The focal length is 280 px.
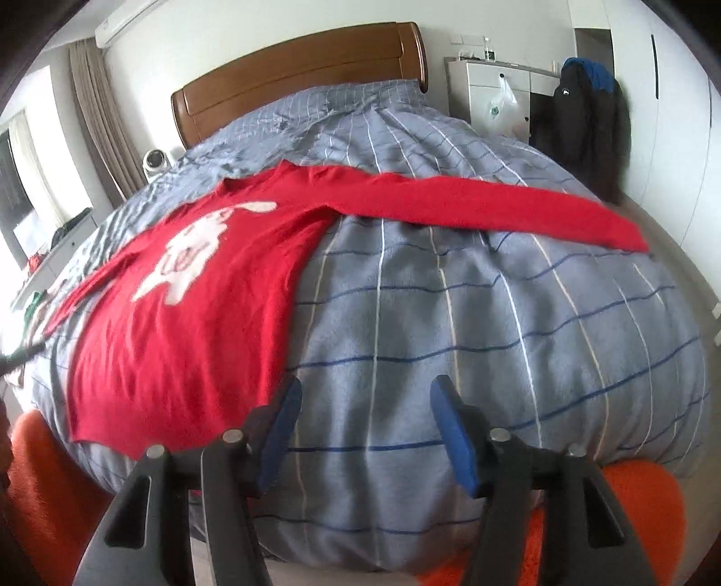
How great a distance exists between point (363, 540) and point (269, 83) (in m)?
2.056

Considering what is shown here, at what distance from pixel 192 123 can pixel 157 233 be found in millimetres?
1849

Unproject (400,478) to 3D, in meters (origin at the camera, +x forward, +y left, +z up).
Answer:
(0.124, -0.019, -0.087)

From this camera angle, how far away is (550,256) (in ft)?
0.594

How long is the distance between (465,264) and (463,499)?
0.562 ft

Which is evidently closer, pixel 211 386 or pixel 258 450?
pixel 258 450

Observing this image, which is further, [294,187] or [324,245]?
[294,187]

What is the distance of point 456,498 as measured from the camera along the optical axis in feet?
0.368

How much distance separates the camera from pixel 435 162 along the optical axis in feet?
1.204

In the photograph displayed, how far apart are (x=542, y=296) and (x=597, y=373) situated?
6.9 cm

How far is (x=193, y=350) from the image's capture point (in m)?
0.183

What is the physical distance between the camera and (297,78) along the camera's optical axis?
4.135 feet

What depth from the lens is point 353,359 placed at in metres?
0.166

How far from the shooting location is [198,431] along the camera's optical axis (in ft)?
0.489

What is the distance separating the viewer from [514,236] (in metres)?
0.212

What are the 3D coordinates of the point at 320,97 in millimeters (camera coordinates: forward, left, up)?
(1129, 230, 1114)

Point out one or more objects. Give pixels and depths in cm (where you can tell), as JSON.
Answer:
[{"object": "red sweater", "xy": [189, 325], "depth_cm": 20.0}, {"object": "white cabinet", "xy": [496, 86]}, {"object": "grey checked bedspread", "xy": [473, 307], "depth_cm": 17.8}, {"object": "dark jacket", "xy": [586, 117]}]
